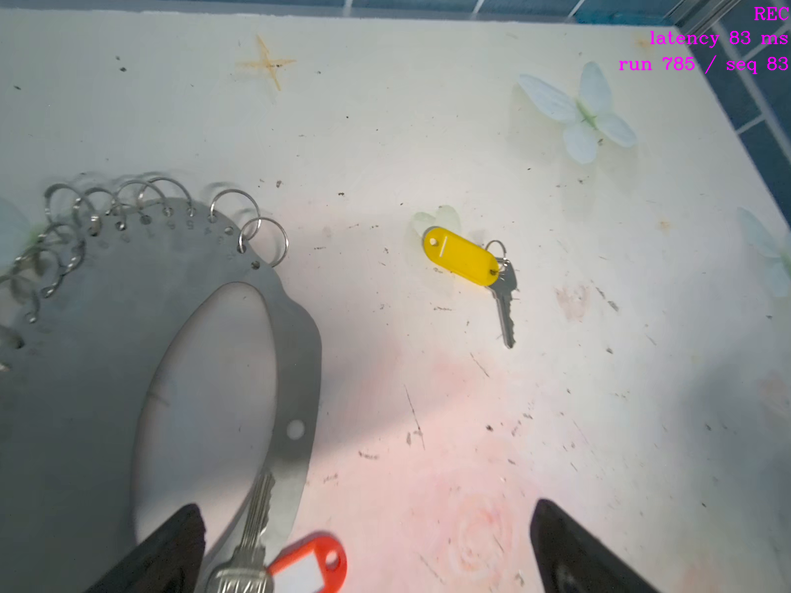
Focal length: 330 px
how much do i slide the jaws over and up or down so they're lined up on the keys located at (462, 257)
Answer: Right 2.4 inches, up 1.2 inches.
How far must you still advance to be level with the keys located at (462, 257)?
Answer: About 5.3 inches.
